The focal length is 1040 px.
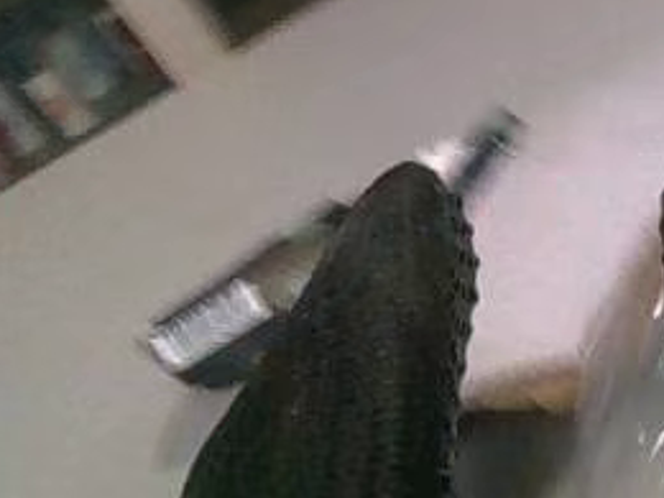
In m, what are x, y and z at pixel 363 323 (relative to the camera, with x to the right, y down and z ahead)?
(0.002, 0.005, 0.075)

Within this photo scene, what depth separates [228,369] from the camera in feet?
1.01

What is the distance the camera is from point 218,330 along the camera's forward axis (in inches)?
11.85

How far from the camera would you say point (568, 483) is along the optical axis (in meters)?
0.21

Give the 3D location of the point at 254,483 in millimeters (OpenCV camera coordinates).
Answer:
(-5, 14, 67)

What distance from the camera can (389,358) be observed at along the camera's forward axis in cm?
7.3

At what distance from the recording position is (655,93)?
228mm

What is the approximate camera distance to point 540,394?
0.20 metres

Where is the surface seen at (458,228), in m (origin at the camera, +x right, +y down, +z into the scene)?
(0.012, -0.002, 0.094)

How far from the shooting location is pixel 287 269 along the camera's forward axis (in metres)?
0.30

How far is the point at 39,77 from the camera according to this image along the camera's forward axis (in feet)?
3.77

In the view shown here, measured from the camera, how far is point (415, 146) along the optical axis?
37.9 centimetres
